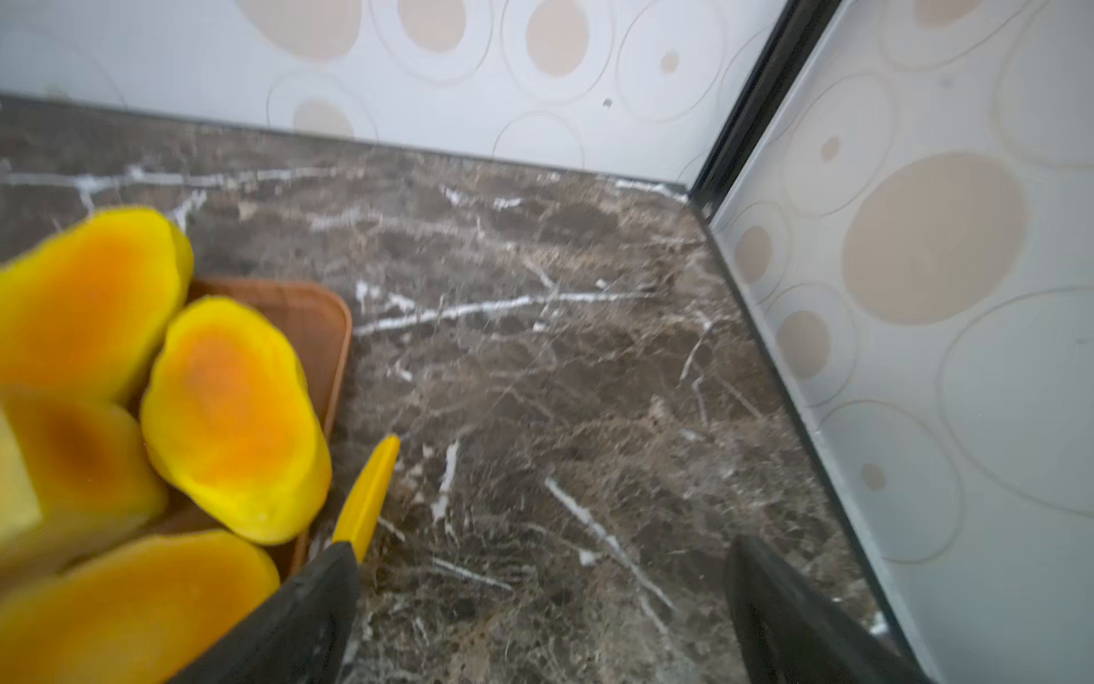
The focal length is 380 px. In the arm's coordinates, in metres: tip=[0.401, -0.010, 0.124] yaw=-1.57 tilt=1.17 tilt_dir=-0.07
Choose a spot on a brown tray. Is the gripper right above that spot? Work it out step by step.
Brown tray: pixel (305, 309)
Where the gripper would land: (504, 614)
Error right in the image: about -0.139 m
Error up in the image: about 0.145 m
Image right, in the arm's axes = (cos(yaw), sin(yaw)) = (cos(-1.57), sin(-1.57)) = (0.001, -1.000)
Image up, in the arm's axes = (-sin(yaw), cos(yaw)) = (1.000, 0.001)
Move = error right * image right + error up * image up = -0.139 * (0.001, -1.000) + 0.145 * (1.000, 0.001) = (0.145, 0.139) m
Target = tip + move = (0.401, -0.010) + (0.145, 0.139) = (0.546, 0.129) m
Length of the move = sqrt(0.145^2 + 0.139^2) = 0.201 m
Lined up (within 0.02 m)? 0.201 >= 0.02, so no
